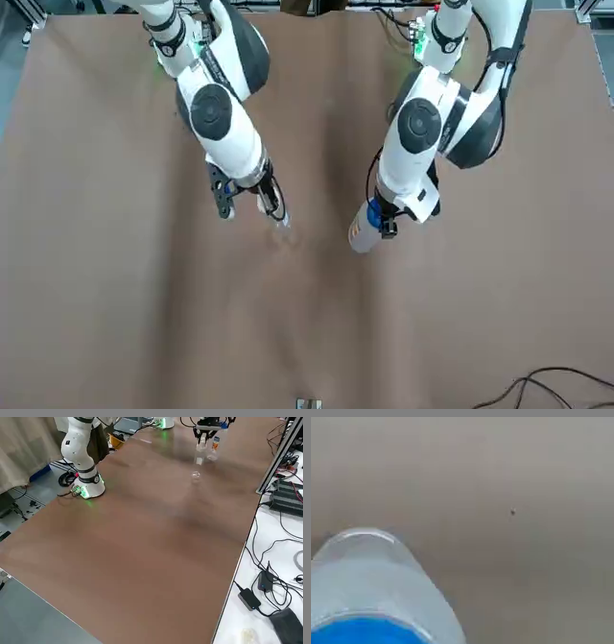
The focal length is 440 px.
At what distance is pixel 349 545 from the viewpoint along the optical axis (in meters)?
0.31

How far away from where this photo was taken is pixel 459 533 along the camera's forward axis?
1.314 feet

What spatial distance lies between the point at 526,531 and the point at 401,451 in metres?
0.13

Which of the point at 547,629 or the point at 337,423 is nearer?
the point at 337,423

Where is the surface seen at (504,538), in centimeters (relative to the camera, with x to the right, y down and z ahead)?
(3.6, 0.7, 40.7)

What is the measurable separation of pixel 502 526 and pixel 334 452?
0.534 ft

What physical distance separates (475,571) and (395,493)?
0.332 feet

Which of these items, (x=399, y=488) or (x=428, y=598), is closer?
(x=428, y=598)

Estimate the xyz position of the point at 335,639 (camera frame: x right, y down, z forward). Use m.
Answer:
(-0.040, 0.035, 0.135)

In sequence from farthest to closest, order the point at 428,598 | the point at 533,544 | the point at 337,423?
the point at 533,544
the point at 337,423
the point at 428,598

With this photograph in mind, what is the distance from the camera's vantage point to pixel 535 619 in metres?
0.42

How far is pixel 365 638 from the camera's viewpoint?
0.450 ft

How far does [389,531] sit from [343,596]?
0.770 feet

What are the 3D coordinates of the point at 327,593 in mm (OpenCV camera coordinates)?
(-50, 24, 160)

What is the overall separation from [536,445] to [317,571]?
0.26 metres

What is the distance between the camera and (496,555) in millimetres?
409

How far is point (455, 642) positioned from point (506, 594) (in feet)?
0.79

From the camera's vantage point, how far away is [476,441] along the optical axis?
0.39 m

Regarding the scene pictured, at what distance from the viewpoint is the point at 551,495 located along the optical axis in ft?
1.34

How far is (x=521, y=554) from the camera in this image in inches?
16.22

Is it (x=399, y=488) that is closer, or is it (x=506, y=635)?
(x=399, y=488)

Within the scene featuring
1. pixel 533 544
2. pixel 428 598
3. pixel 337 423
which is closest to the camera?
pixel 428 598

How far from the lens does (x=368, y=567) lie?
187 millimetres
